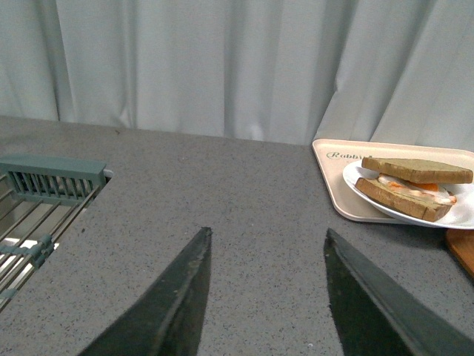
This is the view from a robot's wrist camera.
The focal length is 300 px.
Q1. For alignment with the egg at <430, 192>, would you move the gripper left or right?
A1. Right, as far as I can tell.

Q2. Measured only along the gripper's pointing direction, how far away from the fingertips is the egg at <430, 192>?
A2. Approximately 29.8 cm.

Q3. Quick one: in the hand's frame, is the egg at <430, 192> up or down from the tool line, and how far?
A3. You'd move 16.9 cm down.

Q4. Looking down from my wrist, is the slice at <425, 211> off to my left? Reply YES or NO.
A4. NO

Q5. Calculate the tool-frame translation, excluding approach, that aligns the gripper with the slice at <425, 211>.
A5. Move 25.0 cm right and 16.9 cm down.

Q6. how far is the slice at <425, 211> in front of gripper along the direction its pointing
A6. Estimated 25.1 cm.

